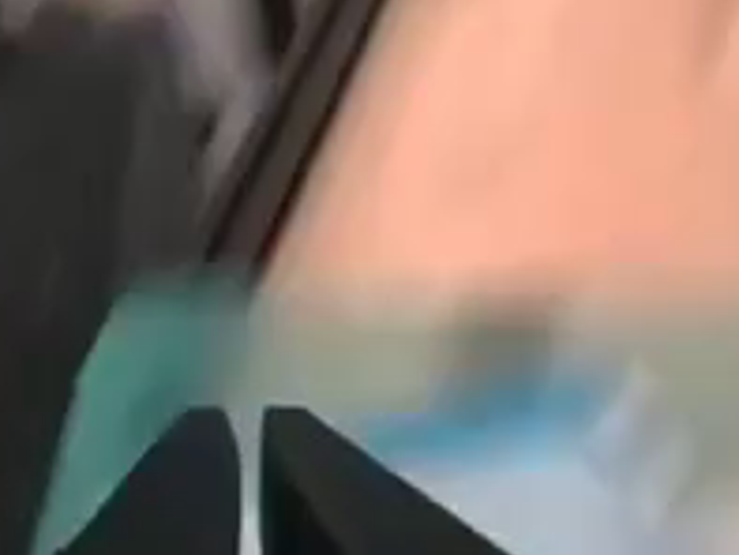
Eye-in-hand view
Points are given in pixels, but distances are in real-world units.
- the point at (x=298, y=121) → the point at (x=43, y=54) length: 637 millimeters
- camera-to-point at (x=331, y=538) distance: 81 millimeters
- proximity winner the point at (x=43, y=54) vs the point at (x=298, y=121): the point at (x=298, y=121)
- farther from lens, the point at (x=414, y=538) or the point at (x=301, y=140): the point at (x=301, y=140)
